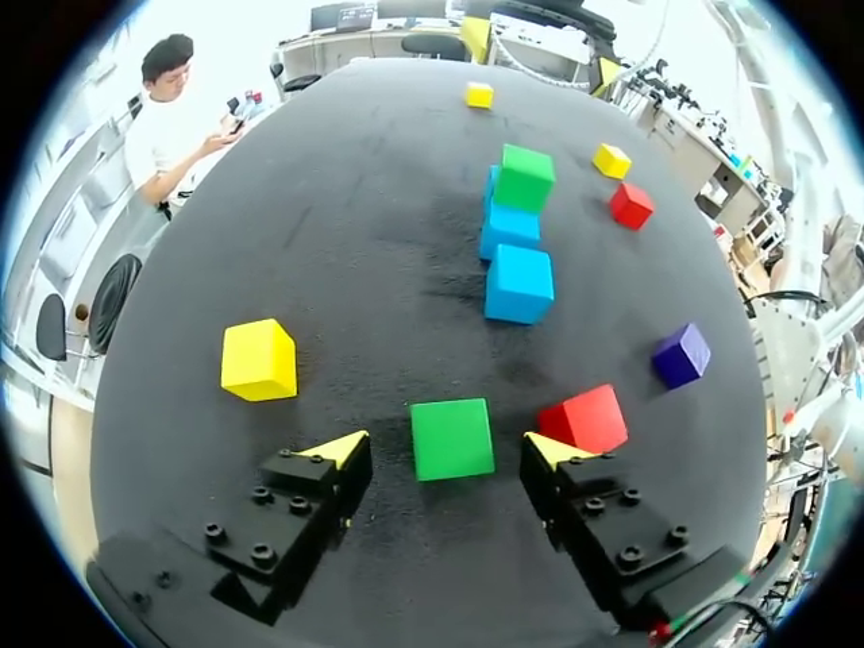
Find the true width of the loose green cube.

1.2in.

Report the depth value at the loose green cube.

3.9in.

